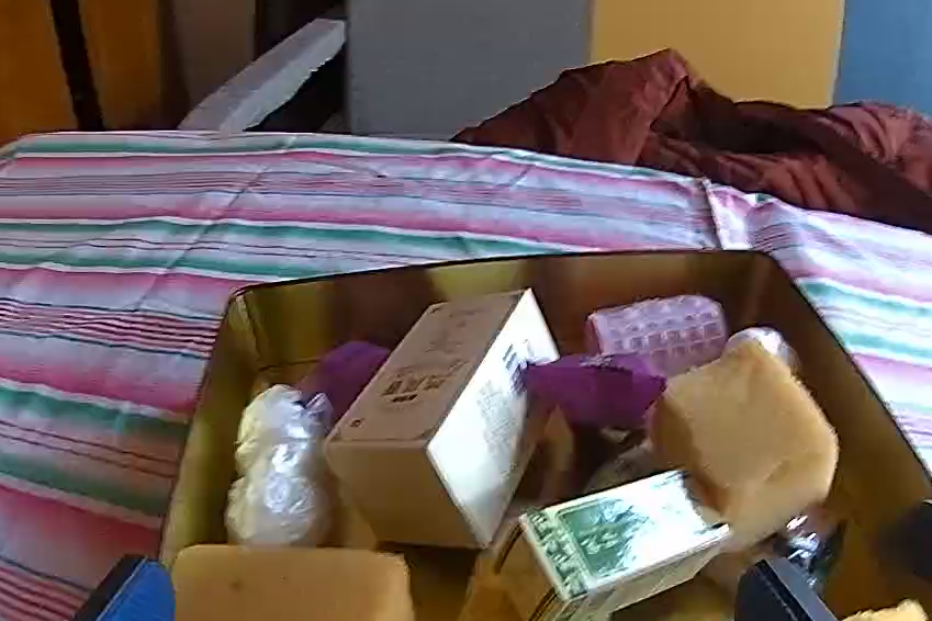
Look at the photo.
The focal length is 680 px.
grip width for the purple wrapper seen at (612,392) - 2.7 cm
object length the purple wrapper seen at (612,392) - 5.3 cm
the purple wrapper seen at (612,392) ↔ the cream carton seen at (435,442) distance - 7.8 cm
